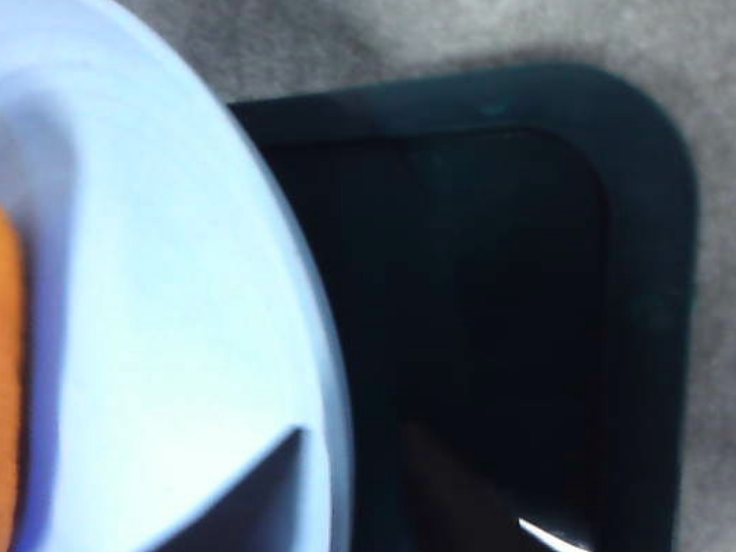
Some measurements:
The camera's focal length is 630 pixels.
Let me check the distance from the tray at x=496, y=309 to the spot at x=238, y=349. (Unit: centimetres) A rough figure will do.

Approximately 6 cm.

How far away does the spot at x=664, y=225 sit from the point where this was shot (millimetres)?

Its depth is about 99 mm.

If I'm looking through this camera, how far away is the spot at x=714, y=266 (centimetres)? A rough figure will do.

That's 10 cm.

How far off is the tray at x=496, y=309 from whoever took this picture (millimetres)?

117 mm or so.

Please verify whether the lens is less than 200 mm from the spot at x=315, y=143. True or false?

True

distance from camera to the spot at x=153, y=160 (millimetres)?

I'd say 140 mm.

